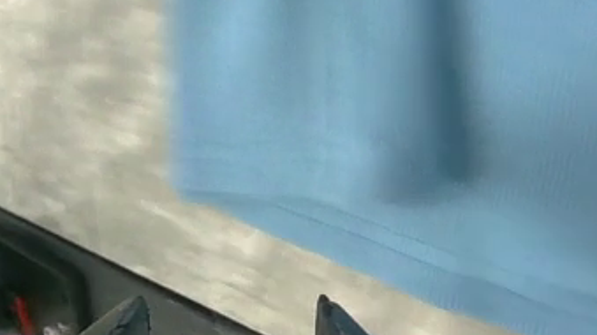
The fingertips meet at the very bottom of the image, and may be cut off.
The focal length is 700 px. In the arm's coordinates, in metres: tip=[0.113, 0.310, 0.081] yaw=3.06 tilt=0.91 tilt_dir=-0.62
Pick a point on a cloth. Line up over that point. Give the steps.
Cloth: at (488, 52)
Going straight down, the gripper lands at: (432, 223)
Gap right in the picture: about 0.009 m
Gap up in the picture: about 0.048 m
Picture right, in the arm's axes = (cos(yaw), sin(yaw)) = (cos(3.06), sin(3.06)) = (-0.997, 0.082)
Picture up, in the arm's axes = (-sin(yaw), cos(yaw)) = (-0.082, -0.997)
Move = gap right * picture right + gap up * picture up = 0.009 * (-0.997, 0.082) + 0.048 * (-0.082, -0.997) = (-0.013, -0.047) m
New position = tip + move = (0.113, 0.310) + (-0.013, -0.047) = (0.100, 0.263) m
Distance to move = sqrt((-0.013)^2 + (-0.047)^2) = 0.049 m
Already lined up (within 0.02 m)? 0.049 >= 0.02, so no
